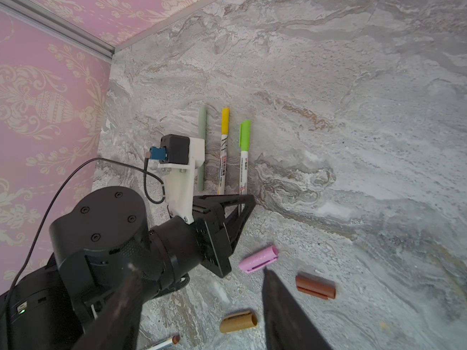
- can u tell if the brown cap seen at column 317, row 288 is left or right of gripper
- right
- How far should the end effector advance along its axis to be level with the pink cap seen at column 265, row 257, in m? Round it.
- Still 0.15 metres.
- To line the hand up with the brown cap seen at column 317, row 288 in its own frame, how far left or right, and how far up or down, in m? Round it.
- The gripper should go 0.13 metres right and 0.16 metres down.
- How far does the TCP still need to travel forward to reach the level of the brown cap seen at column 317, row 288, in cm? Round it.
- The brown cap seen at column 317, row 288: 11 centimetres.
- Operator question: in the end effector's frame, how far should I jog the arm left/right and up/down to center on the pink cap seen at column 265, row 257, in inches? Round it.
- Aligning the claw with the pink cap seen at column 265, row 257 in the gripper's frame takes 3 inches right and 7 inches down.
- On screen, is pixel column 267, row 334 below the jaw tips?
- Yes.
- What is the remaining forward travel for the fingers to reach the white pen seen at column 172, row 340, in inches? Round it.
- Estimated 6 inches.
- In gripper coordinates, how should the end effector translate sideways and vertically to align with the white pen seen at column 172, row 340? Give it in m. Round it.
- Aligning the claw with the white pen seen at column 172, row 340 in gripper coordinates takes 0.04 metres left and 0.34 metres down.
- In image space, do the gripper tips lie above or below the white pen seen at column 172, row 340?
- The gripper tips appear above the white pen seen at column 172, row 340 in the picture.
